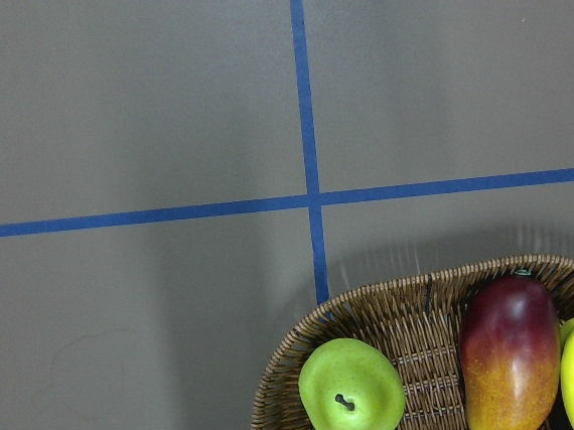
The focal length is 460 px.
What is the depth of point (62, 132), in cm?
37.6
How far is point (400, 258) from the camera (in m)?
0.368
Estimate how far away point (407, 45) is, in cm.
36.2
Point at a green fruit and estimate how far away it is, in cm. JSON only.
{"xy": [352, 395], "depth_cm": 29.8}
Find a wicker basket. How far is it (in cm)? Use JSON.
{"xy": [408, 317], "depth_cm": 35.7}
